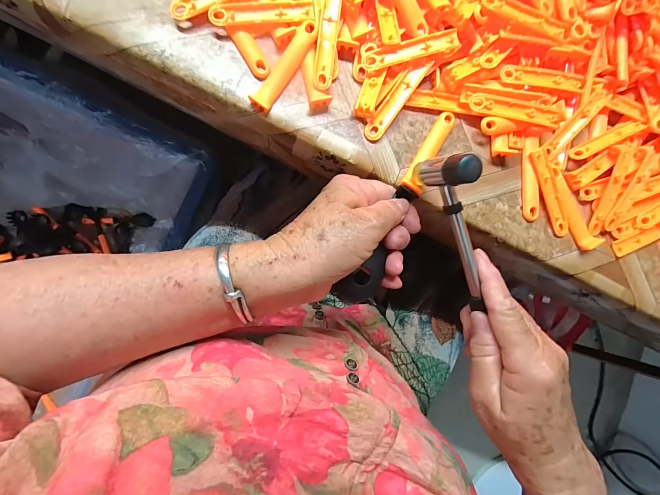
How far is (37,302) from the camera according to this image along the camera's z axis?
171mm

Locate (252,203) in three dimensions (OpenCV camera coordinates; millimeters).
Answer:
(-92, -52, 384)

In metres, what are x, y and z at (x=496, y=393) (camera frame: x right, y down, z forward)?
(0.110, 0.096, 0.217)

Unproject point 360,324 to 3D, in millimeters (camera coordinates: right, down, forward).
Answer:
(38, 97, 414)

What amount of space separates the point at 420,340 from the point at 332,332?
6.14 inches

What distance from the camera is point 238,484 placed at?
153 mm

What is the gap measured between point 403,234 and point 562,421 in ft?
0.511

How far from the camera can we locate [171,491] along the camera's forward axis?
0.138 meters

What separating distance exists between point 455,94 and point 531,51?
0.069m

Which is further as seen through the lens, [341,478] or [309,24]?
[309,24]

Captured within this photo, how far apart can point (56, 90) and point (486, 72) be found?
0.563 m

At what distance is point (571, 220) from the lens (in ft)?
0.915

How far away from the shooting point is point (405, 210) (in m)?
0.250

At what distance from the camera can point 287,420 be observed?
0.590 feet

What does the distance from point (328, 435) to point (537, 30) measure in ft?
1.060

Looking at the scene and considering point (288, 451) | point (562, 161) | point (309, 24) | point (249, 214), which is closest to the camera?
point (288, 451)

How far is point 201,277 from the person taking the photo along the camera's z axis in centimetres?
19.0

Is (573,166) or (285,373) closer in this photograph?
(285,373)

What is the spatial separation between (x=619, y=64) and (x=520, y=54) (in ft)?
0.284

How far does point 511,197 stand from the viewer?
0.274 m

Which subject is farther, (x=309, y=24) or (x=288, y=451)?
(x=309, y=24)

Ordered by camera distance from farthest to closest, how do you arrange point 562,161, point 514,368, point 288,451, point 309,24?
point 562,161, point 309,24, point 514,368, point 288,451

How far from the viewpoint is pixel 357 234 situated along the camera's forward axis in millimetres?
202
